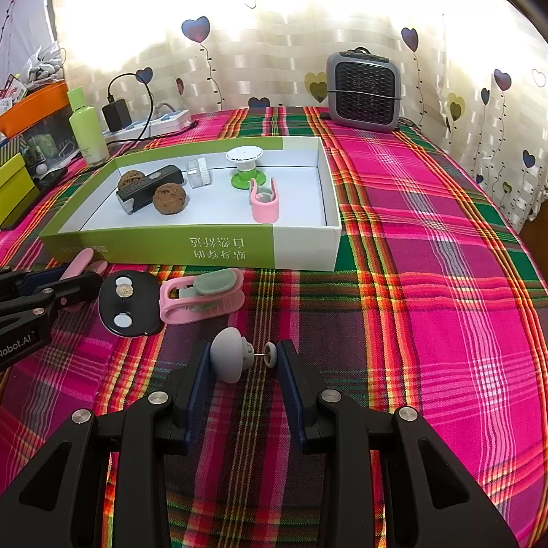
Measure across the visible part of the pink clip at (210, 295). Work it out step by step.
Physical size ≈ 4.4 cm
Edge pixels: (159, 304), (241, 290)
Size in pixels = √((241 - 159)² + (304 - 290)²) = 83 px
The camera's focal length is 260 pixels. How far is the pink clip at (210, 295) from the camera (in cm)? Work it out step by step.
Distance = focal length · physical size / size in pixels = 260 · 4.4 / 83 = 13.8 cm
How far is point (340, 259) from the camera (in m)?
0.159
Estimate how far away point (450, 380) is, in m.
0.097
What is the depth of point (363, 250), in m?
0.162
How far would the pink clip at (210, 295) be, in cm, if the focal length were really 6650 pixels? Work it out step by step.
Distance = focal length · physical size / size in pixels = 6650 · 4.4 / 83 = 352.5 cm
